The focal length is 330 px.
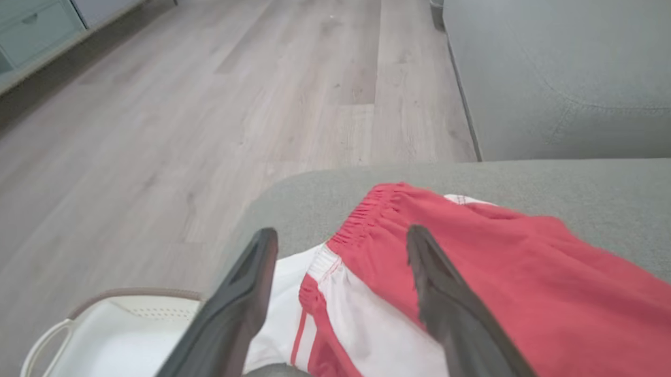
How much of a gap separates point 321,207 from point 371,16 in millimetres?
1765

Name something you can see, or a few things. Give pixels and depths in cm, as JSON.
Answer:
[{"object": "wooden floor", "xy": [210, 86], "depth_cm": 142.5}, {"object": "garment", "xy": [550, 303], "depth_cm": 16.1}, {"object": "white basket", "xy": [109, 357], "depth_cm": 52.7}]

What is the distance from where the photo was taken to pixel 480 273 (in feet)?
0.567

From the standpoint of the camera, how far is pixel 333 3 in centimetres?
206.2

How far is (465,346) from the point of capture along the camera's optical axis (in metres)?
0.065

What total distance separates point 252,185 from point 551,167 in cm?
74.7

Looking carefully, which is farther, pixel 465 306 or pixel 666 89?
pixel 666 89

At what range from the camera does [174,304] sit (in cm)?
53.7

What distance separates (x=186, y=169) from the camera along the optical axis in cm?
102.3

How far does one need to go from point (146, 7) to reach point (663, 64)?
3078 millimetres

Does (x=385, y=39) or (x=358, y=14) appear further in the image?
(x=358, y=14)

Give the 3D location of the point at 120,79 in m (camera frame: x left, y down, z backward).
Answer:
(1.025, -0.517, -1.603)

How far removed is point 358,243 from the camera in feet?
0.607

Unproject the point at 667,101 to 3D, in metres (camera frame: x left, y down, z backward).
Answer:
(-0.468, -0.123, -0.449)

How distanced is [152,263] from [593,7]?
1.090 metres

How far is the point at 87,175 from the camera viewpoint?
3.502 ft

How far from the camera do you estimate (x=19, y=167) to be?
3.785 feet

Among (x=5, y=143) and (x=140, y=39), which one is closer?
(x=5, y=143)
